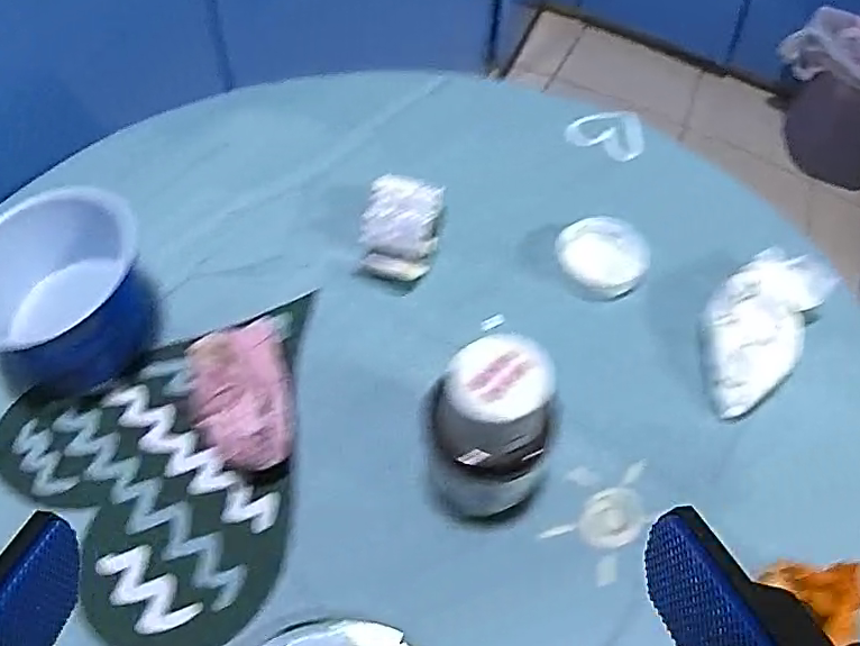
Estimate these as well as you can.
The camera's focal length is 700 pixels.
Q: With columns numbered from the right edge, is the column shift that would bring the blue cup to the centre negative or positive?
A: negative
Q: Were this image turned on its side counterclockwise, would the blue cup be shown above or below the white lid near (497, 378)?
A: below
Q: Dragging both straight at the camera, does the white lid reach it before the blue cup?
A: yes
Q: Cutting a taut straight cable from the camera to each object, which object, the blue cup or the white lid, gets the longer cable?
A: the blue cup
